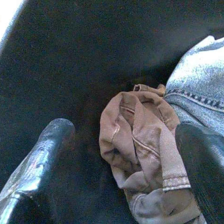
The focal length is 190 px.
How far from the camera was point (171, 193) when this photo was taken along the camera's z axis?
133mm

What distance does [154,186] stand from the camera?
0.495 feet

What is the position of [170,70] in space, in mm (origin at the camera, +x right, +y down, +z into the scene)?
(72, -52, 236)

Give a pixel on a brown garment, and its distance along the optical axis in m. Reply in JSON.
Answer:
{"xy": [138, 140], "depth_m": 0.161}

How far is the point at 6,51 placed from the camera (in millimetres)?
94

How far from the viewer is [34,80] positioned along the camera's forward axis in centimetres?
11.5

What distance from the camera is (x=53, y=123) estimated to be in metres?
0.09

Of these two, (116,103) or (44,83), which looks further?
(116,103)

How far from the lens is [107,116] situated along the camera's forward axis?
0.18 meters

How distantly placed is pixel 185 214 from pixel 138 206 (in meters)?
0.04

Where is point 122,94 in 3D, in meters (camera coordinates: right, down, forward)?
(0.010, -0.017, 0.187)

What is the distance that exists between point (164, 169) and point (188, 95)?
0.09 meters

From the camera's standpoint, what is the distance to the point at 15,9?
0.09 metres

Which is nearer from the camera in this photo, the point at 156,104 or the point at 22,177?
the point at 22,177

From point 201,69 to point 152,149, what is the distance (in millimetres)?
101

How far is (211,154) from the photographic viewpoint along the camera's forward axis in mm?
69

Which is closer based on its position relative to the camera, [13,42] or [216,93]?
[13,42]

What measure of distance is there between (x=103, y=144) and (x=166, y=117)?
0.208ft
